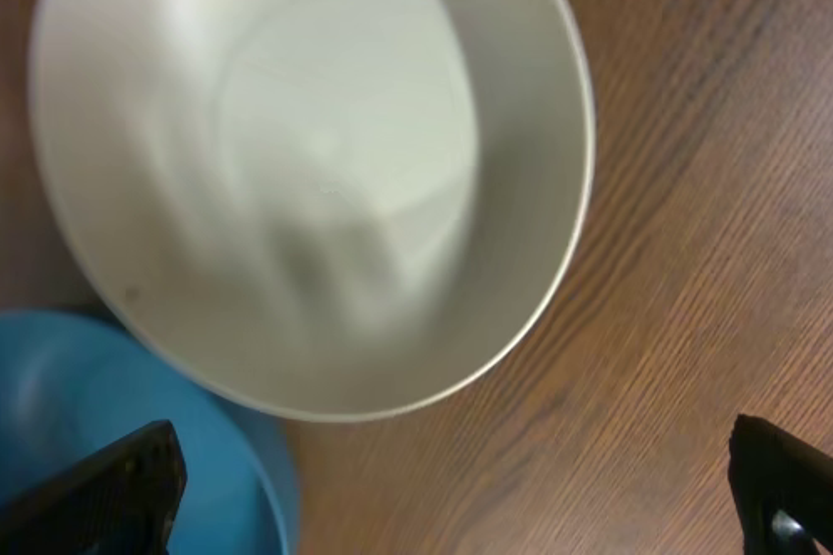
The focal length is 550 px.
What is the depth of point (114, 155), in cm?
21.8
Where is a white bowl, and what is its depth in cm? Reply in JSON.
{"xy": [310, 109], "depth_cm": 22.4}
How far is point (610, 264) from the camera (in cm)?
21.7
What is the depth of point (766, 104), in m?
0.19
